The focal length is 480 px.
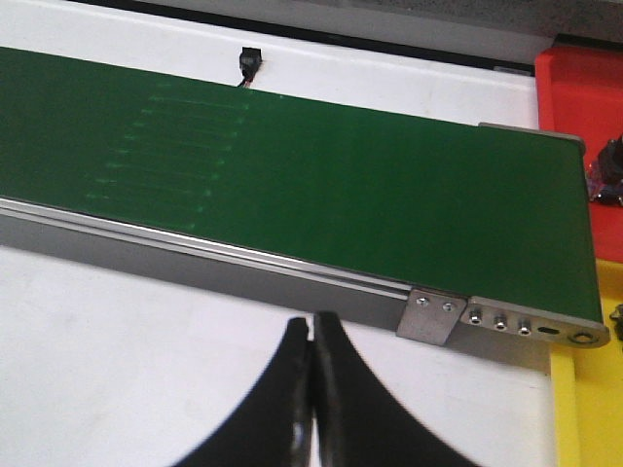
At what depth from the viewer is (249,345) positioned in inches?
13.31

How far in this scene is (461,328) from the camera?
346mm

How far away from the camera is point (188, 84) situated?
1.291 ft

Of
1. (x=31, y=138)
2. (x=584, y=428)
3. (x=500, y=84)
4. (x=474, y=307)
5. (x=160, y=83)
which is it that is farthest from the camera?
(x=500, y=84)

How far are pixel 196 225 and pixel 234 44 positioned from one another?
12.09 inches

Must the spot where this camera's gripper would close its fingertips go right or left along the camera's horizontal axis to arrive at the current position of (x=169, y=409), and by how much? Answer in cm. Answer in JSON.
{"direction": "left", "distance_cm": 9.3}

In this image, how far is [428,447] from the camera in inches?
2.49

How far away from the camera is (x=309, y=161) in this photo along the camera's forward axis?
1.137 ft

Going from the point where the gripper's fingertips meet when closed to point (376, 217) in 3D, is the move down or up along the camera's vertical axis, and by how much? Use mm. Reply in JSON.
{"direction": "up", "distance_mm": 35}

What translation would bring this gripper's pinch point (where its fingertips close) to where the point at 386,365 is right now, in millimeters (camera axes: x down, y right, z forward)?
(67, 51, 214)

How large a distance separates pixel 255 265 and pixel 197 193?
6.7cm

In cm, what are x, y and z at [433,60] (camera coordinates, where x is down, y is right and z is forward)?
(-17.9, 13.8, 53.4)

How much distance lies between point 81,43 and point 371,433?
0.592 metres

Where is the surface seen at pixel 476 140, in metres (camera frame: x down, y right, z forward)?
(-0.061, 0.125, 0.359)

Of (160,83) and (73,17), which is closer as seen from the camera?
(160,83)

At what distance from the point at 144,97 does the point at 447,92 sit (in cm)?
29.8

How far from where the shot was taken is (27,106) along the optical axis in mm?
378

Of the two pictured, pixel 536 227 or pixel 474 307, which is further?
pixel 536 227

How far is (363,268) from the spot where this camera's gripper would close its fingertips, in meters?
0.182

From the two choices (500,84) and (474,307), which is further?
(500,84)

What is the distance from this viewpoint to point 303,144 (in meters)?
0.356

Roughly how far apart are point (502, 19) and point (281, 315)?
0.353 meters

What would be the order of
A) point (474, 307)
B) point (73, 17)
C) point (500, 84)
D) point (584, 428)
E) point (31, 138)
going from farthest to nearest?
point (73, 17) > point (500, 84) > point (31, 138) > point (584, 428) > point (474, 307)

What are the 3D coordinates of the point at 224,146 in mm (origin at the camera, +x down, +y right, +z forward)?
(-56, -62, 354)

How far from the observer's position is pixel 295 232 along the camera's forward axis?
12.23 inches

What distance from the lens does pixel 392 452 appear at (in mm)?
62

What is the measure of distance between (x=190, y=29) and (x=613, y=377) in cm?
52.8
